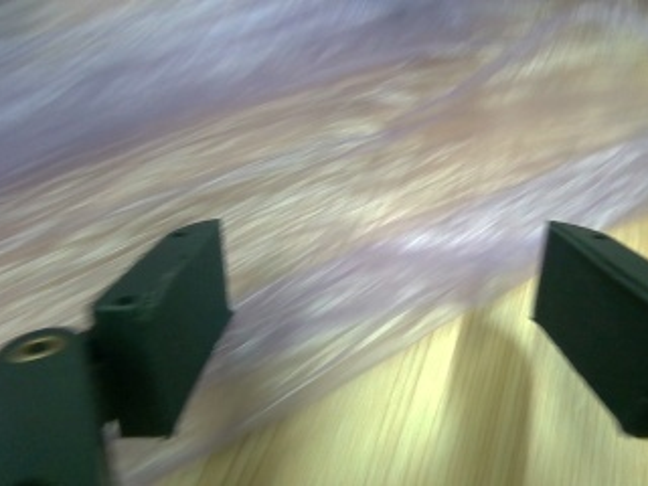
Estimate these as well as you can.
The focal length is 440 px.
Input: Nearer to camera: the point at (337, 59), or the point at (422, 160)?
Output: the point at (422, 160)
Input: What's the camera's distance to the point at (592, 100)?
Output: 0.15 m from the camera.
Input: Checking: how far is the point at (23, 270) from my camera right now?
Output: Roughly 0.11 m.
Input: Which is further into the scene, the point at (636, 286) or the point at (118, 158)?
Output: It would be the point at (118, 158).
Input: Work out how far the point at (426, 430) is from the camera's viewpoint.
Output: It's roughly 0.10 m from the lens.
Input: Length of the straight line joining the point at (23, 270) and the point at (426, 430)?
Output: Roughly 0.10 m in a straight line.
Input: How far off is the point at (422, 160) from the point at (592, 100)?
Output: My estimate is 0.07 m.
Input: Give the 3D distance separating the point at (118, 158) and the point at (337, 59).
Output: Straight line: 0.08 m.
